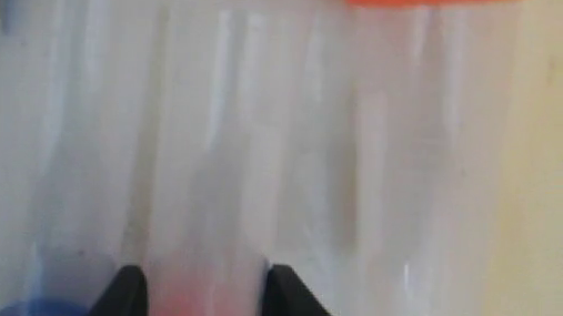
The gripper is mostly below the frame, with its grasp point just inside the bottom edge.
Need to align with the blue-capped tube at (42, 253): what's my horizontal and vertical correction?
left by 3.6 centimetres / up by 1.0 centimetres
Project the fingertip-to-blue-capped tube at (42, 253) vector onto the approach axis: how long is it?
roughly 0.7 centimetres
